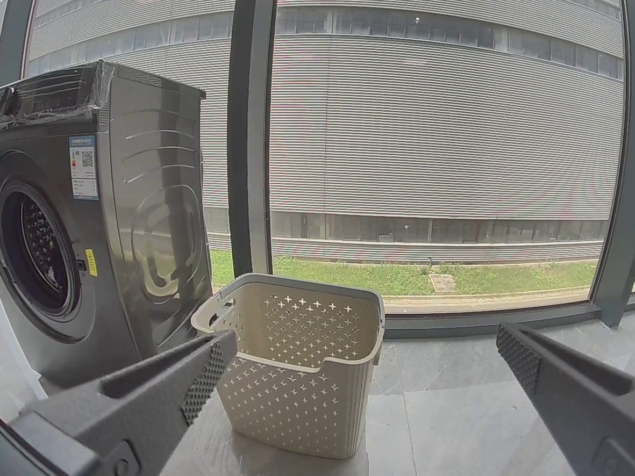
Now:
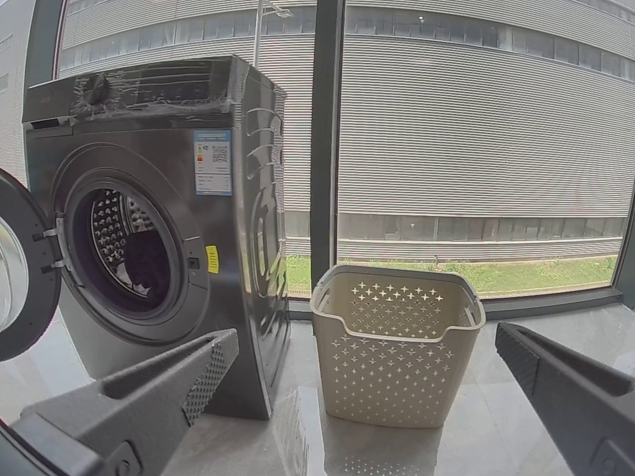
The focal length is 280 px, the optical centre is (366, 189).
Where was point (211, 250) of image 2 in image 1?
[89, 253]
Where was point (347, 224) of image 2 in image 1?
[279, 229]
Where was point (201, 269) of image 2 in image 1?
[86, 271]
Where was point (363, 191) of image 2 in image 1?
[294, 194]
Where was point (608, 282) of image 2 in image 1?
[586, 295]
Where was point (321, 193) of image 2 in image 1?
[239, 197]
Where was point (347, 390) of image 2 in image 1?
[242, 408]
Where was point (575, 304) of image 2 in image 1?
[543, 321]
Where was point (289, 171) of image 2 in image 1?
[214, 173]
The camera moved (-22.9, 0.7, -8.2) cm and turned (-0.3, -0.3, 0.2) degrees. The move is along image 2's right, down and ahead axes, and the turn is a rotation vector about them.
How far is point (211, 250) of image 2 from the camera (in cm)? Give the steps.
Same point in image 1: (89, 253)
Lens distortion: too large to triangulate
Depth ≈ 46.8 cm
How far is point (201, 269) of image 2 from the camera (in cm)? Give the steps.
Same point in image 1: (86, 271)
Lens distortion: too large to triangulate
Depth ≈ 47.8 cm
